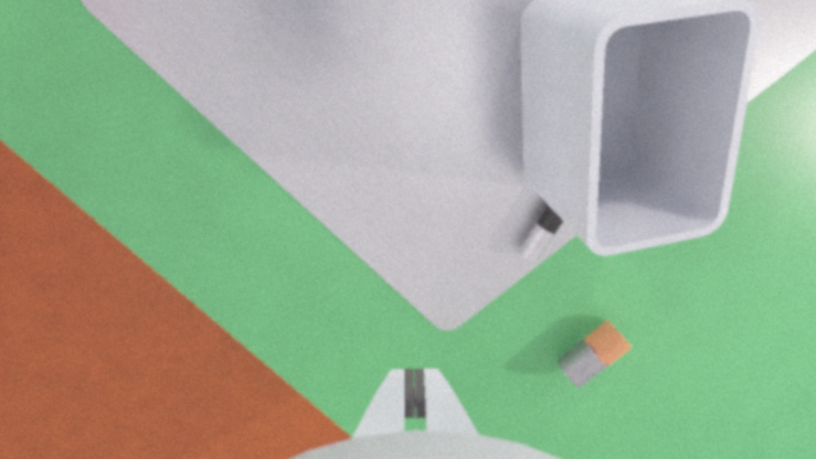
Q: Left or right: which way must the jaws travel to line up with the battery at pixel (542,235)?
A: right
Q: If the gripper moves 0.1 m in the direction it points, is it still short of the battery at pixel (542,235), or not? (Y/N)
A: Y
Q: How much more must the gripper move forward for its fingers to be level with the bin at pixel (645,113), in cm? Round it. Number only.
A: 20
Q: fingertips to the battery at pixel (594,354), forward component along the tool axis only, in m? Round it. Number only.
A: 0.24
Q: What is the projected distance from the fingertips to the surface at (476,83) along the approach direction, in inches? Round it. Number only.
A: 8
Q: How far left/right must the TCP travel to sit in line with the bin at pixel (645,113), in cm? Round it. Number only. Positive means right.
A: 14
